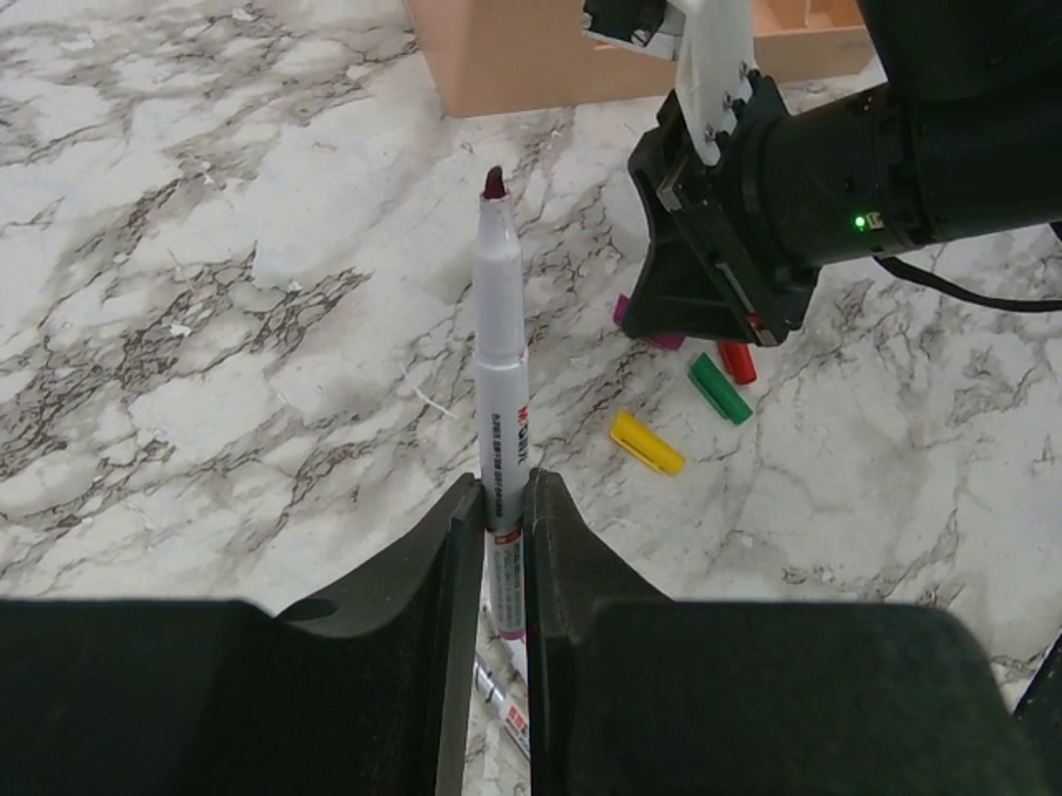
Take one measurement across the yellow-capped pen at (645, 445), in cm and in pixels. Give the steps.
Real size: about 4.0 cm
Edges: (614, 420), (677, 471)
Size in the image = sqrt((677 - 614)^2 + (471 - 420)^2) = 81 px
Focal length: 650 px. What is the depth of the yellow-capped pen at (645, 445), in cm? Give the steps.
Distance = focal length * real size / size in the image = 650 * 4.0 / 81 = 32.1 cm
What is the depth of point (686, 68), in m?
0.215
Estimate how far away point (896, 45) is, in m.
0.170
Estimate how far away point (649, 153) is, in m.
0.236
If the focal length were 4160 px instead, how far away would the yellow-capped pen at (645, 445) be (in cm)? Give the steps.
Distance = focal length * real size / size in the image = 4160 * 4.0 / 81 = 205.4 cm
